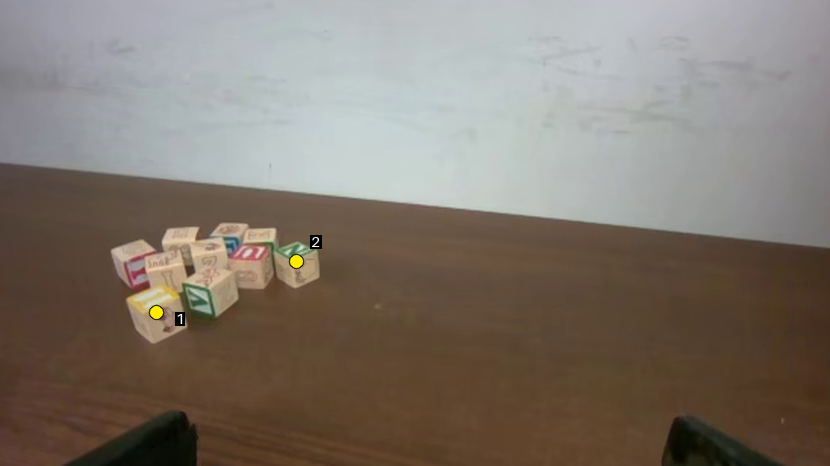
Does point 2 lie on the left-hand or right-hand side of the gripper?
Left
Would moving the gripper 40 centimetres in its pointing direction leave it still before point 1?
No
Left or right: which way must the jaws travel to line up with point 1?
Left
